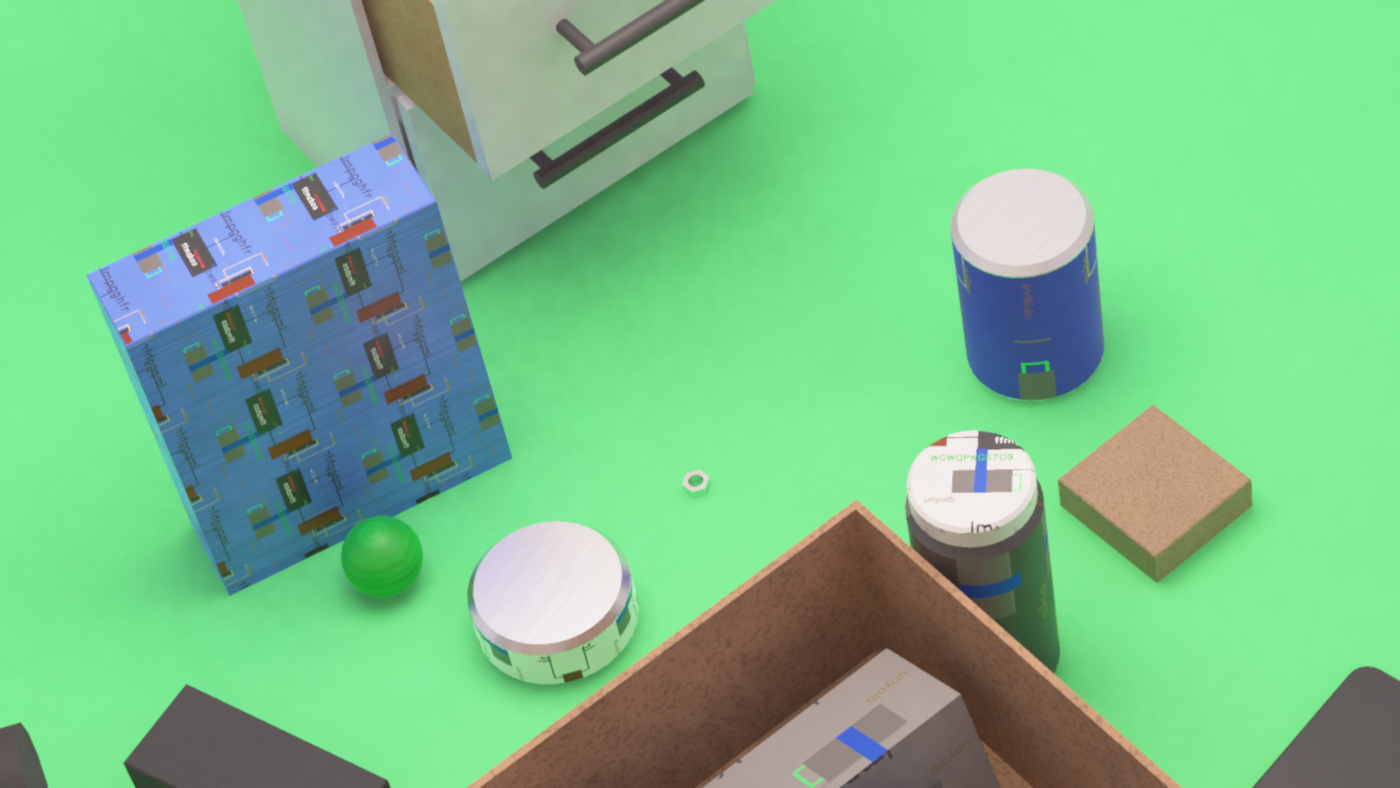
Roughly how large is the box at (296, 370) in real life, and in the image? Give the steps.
Physical size ≈ 17.1 cm
Endpoints: (155, 436), (463, 293)
Size in the image = √((463 − 155)² + (436 − 293)²) = 340 px
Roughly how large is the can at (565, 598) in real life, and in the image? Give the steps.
Physical size ≈ 8.4 cm
Endpoints: (474, 625), (632, 579)
Size in the image = √((632 − 474)² + (625 − 579)²) = 165 px
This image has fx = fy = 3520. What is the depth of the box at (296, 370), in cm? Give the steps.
Distance from the camera = focal length × physical size / size in the image = 3520 × 17.1 / 340 = 177.0 cm
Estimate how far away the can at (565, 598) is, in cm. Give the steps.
Distance from the camera = focal length × physical size / size in the image = 3520 × 8.4 / 165 = 179.2 cm
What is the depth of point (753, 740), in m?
1.759
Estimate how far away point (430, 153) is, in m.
1.898
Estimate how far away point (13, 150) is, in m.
2.103
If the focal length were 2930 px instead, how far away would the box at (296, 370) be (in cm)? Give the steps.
Distance from the camera = focal length × physical size / size in the image = 2930 × 17.1 / 340 = 147.4 cm
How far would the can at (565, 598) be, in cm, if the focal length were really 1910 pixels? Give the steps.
Distance from the camera = focal length × physical size / size in the image = 1910 × 8.4 / 165 = 97.2 cm
